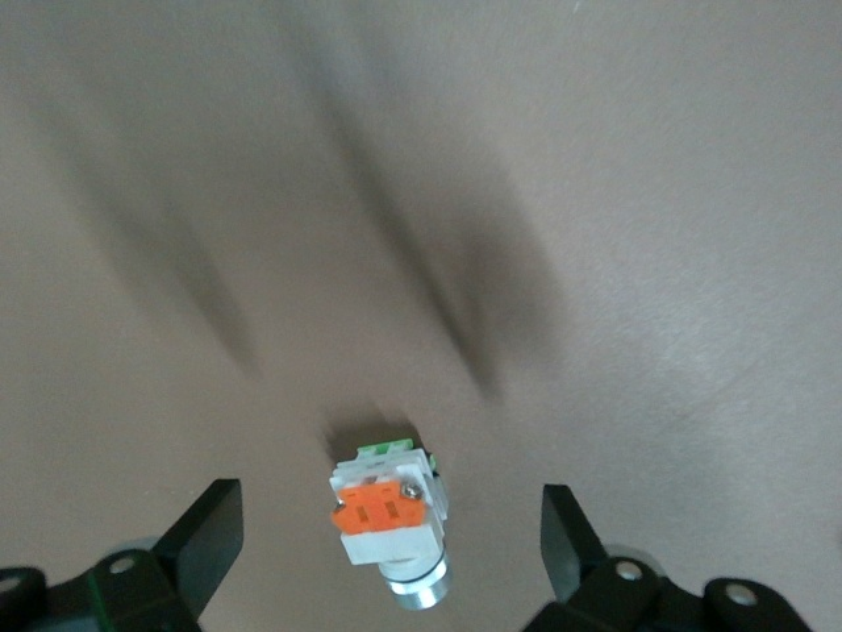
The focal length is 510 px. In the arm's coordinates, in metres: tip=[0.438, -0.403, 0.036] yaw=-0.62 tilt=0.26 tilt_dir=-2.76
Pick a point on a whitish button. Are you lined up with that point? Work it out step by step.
Whitish button: pixel (388, 520)
Going straight down, the gripper lands at: (407, 468)
Gap right in the image ≈ -0.007 m
Gap up in the image ≈ -0.018 m
Image right, in the arm's axes = (cos(yaw), sin(yaw)) = (cos(-0.62), sin(-0.62)) = (0.814, -0.581)
Image up, in the arm's axes = (-sin(yaw), cos(yaw)) = (0.581, 0.814)
Move = gap right × image right + gap up × image up = -0.007 × (0.814, -0.581) + (-0.018) × (0.581, 0.814) = (-0.016, -0.011) m
New position = tip + move = (0.438, -0.403) + (-0.016, -0.011) = (0.422, -0.414) m
Distance to move = √((-0.016)² + (-0.011)²) = 0.019 m
Lined up (within 0.02 m)? 0.019 < 0.02, so yes
